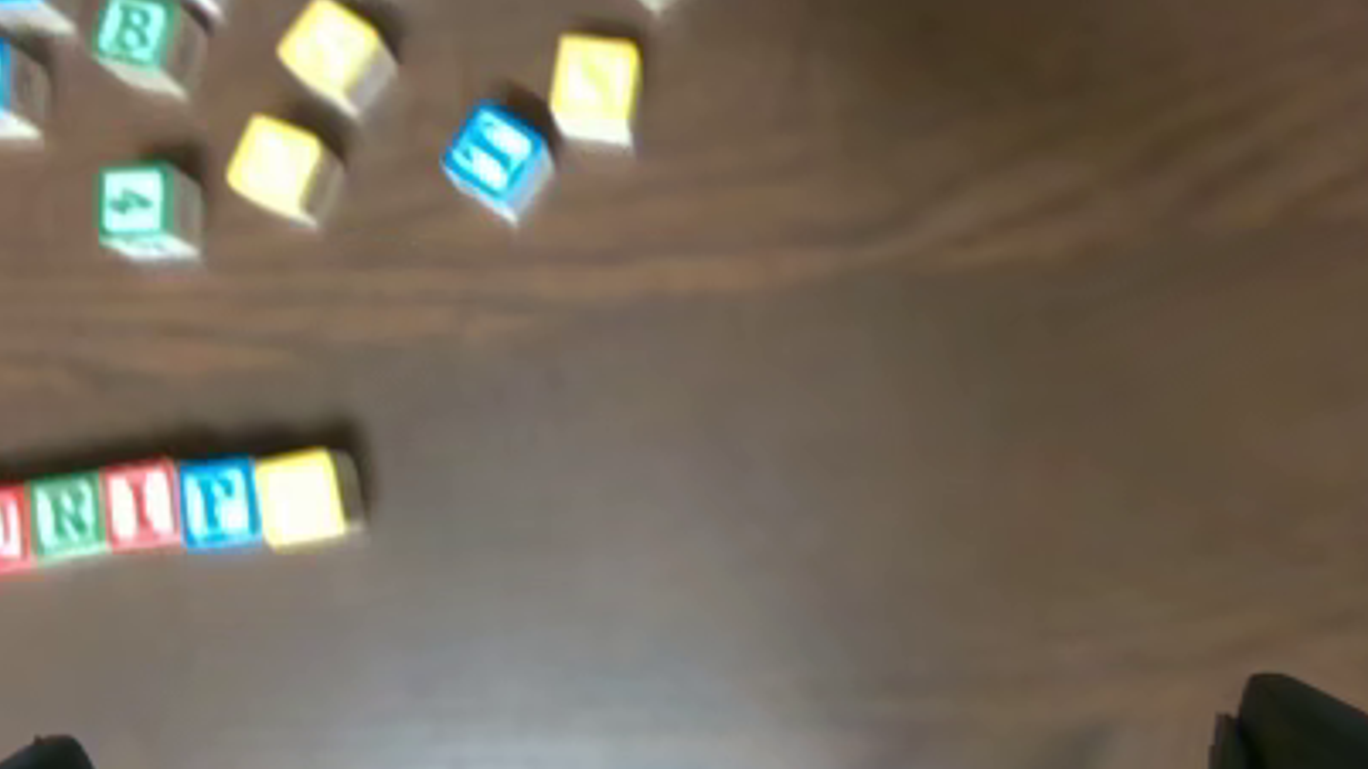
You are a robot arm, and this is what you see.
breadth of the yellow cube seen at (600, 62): 3.2 cm
